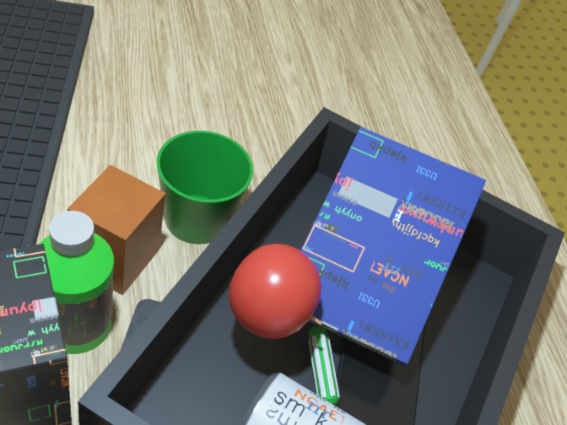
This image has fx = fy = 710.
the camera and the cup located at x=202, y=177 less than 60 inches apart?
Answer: Yes.
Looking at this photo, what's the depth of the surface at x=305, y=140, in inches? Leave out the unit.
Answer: 26.8
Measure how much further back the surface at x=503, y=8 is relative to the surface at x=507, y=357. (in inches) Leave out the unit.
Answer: 76.6
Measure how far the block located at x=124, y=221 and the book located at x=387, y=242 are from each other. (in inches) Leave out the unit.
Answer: 8.6
